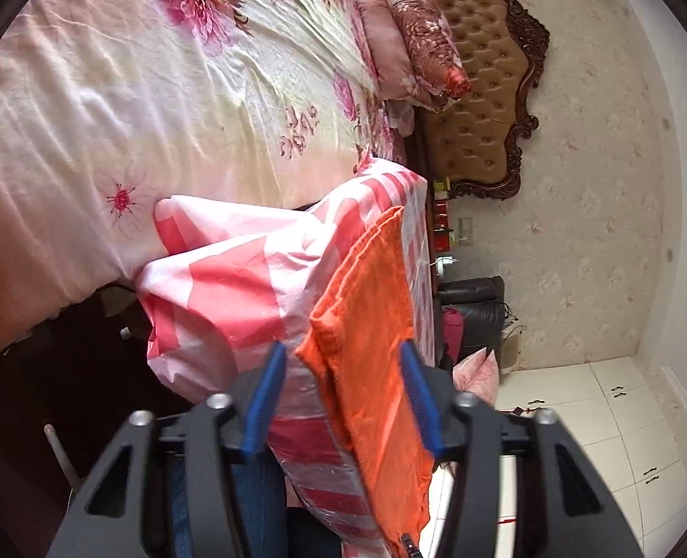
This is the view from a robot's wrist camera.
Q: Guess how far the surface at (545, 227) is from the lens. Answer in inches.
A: About 56.0 in.
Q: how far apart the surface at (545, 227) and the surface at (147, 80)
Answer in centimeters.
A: Around 193.1 cm, point to point.
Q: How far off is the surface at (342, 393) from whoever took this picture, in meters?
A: Somewhere near 0.136 m.
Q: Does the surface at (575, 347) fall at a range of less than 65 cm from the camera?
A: No.
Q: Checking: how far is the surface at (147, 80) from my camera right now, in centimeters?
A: Somewhere near 13.1 cm.
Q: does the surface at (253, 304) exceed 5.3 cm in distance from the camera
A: Yes.
